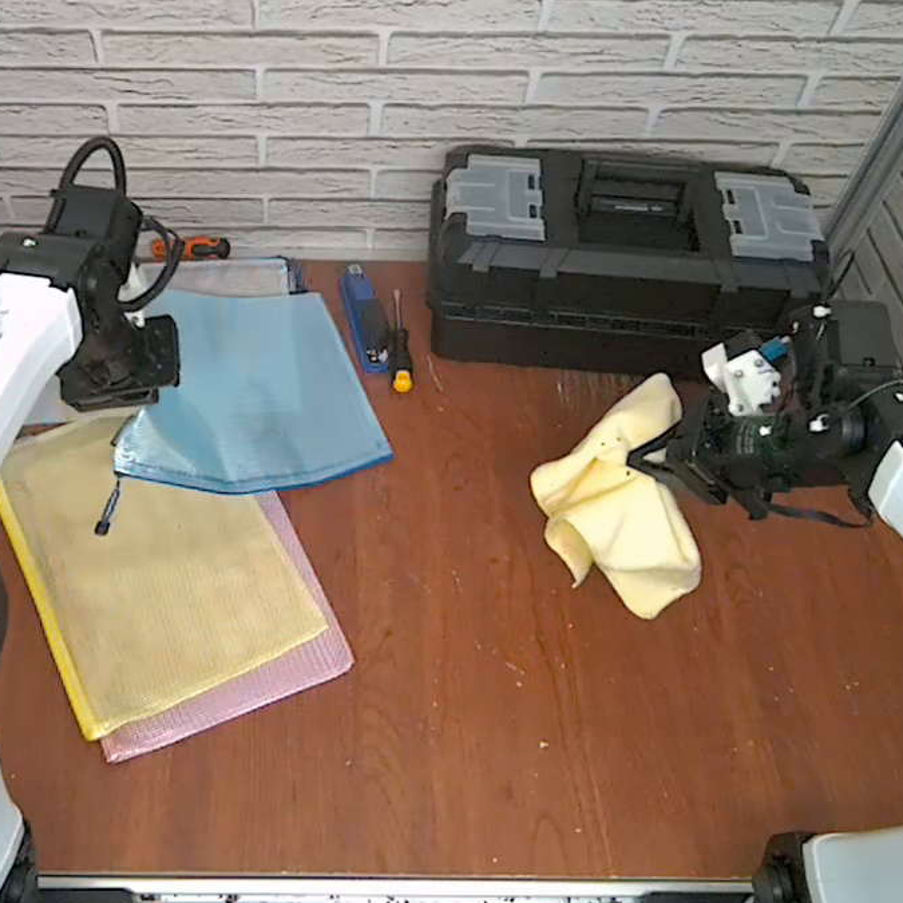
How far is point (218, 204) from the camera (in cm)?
120.5
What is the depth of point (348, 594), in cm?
94.3
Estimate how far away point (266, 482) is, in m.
0.988
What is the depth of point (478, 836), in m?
0.812
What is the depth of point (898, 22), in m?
1.023
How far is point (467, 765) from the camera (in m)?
0.848
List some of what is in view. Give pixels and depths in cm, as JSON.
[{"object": "pink document bag", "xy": [325, 660], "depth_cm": 89.5}, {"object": "black plastic toolbox", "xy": [557, 257], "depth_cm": 99.6}]
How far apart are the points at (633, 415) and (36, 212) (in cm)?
77.1
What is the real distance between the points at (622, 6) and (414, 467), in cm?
53.1
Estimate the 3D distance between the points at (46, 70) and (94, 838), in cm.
77.2
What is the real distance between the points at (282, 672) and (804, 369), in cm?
51.0
